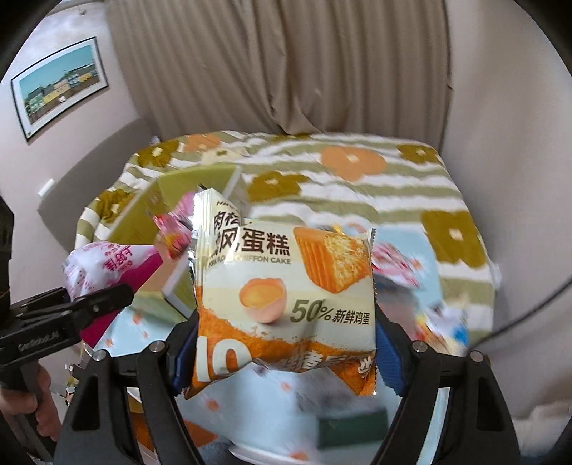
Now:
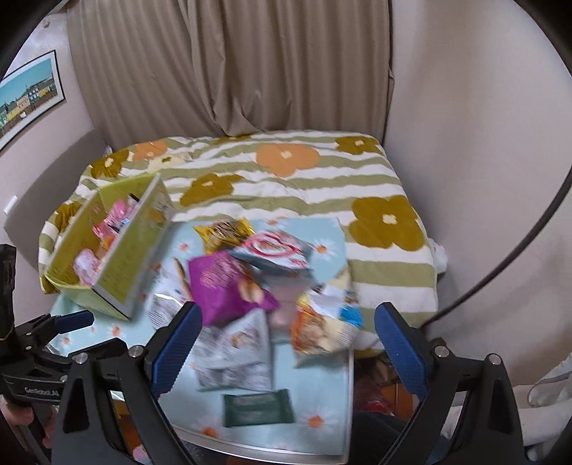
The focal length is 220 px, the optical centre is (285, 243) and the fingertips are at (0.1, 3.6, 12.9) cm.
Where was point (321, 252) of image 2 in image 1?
[417, 268]
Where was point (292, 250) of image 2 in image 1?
[403, 266]
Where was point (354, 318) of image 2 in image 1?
[465, 337]
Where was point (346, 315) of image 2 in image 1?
[460, 338]
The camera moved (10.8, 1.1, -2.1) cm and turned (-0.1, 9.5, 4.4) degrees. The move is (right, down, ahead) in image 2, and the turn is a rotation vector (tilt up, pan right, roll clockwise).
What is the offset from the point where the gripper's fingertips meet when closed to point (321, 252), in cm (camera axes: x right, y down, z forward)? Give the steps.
Match in image 1: (417, 268)
Lens distortion: too large to triangulate
Depth ≈ 38.8 cm
Right of the camera = (x − centre x) × depth ÷ focal length = (321 − 285) × 38.8 ÷ 220 = 6.3 cm
Down from the camera = (y − centre y) × depth ÷ focal length = (252 − 243) × 38.8 ÷ 220 = 1.6 cm
Offset = (right, down, depth) − fingertips = (6.3, 1.6, 38.8) − (0.1, 3.6, 12.9) = (6.2, -2.0, 25.9) cm
Between the fingers? no
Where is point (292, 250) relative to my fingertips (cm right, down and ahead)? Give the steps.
Match in image 1: (403, 266)
Lens distortion: too large to triangulate
Depth ≈ 31.3 cm
Right of the camera = (x − centre x) × depth ÷ focal length = (292 − 285) × 31.3 ÷ 220 = 1.0 cm
Down from the camera = (y − centre y) × depth ÷ focal length = (250 − 243) × 31.3 ÷ 220 = 1.0 cm
Offset = (right, down, depth) − fingertips = (1.0, 1.0, 31.3) − (0.1, 3.6, 12.9) = (0.9, -2.6, 18.4) cm
Between the fingers? no
